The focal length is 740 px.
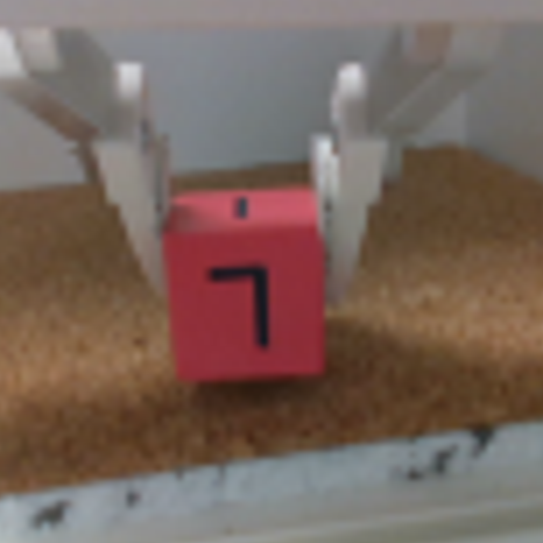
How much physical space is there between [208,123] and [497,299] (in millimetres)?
258

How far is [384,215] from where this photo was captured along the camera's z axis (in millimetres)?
306

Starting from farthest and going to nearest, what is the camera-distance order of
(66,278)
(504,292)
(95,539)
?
(66,278) → (504,292) → (95,539)

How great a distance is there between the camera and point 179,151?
17.09 inches

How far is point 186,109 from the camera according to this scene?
428 millimetres

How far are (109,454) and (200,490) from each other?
0.02 m

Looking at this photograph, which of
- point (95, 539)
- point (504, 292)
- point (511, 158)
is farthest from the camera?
point (511, 158)

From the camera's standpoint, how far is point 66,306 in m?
0.24

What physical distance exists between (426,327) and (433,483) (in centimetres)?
5.2

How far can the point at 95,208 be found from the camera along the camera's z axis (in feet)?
1.19

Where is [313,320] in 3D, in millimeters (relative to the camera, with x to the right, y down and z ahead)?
(10, 12, 174)

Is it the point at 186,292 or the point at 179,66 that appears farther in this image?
the point at 179,66

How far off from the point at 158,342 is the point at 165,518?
6.1cm

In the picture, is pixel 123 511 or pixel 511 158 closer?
pixel 123 511

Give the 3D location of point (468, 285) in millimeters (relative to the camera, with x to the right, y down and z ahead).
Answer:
(60, 4, 226)

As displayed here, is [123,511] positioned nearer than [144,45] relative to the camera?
Yes

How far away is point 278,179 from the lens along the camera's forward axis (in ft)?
1.27

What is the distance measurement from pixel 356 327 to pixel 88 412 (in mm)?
74

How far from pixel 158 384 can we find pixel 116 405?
12 mm

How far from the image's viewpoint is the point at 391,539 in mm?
143

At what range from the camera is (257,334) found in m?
0.17

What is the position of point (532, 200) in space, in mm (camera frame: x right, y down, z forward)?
(108, -29, 310)

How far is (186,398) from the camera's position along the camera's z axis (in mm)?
174
